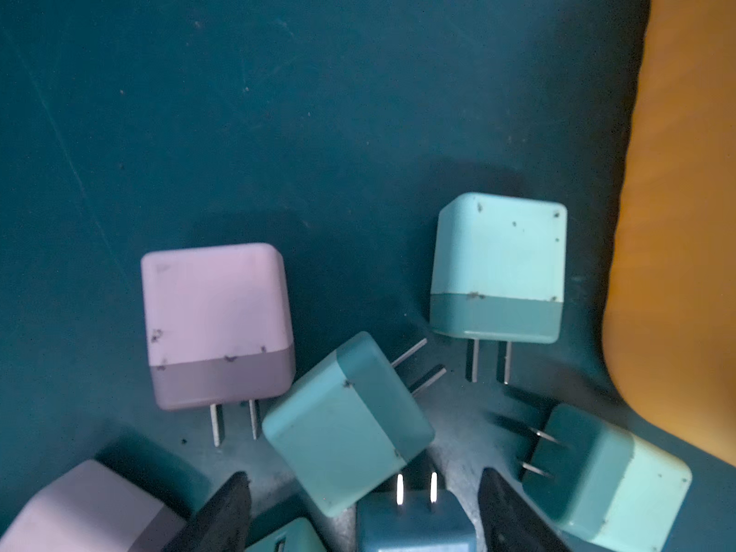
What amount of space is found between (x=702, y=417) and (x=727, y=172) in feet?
0.21

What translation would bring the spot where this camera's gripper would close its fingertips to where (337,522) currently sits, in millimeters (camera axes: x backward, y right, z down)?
(-29, -12, 39)

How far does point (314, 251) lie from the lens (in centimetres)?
12.0

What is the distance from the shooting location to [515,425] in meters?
0.13

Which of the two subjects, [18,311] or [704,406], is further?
[18,311]

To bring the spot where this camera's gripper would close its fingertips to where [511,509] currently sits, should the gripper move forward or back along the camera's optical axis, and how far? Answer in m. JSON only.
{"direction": "back", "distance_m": 0.021}

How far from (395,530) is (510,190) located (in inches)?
5.08

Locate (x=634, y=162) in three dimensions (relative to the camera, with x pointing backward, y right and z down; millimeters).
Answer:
(-122, 102, -41)

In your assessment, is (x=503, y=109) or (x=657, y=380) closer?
(x=657, y=380)

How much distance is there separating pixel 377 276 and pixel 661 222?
0.10 meters

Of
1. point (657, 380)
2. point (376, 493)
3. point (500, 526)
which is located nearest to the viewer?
point (500, 526)

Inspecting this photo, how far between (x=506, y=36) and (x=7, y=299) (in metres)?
0.21

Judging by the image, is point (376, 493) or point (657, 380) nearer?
point (657, 380)

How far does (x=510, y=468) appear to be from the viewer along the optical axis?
130 mm

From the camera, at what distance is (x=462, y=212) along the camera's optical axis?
4.01 inches

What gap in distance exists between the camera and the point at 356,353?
0.10m

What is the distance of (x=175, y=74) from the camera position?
0.11 metres

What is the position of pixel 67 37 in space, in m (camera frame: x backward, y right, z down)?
(-0.110, -0.103, -0.077)

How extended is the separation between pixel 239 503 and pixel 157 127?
0.12 metres

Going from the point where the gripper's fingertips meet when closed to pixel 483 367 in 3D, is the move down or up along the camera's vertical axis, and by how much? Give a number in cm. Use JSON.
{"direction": "up", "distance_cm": 1.9}

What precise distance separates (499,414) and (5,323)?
7.53 inches

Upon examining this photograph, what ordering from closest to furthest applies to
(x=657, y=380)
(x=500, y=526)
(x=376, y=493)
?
(x=500, y=526)
(x=657, y=380)
(x=376, y=493)

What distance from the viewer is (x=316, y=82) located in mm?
119

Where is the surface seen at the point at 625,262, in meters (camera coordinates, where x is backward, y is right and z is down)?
(-0.118, 0.097, -0.005)

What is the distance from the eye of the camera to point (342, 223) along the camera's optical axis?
121mm

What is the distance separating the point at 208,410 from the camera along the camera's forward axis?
0.380 feet

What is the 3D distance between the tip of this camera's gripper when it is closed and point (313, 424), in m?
0.02
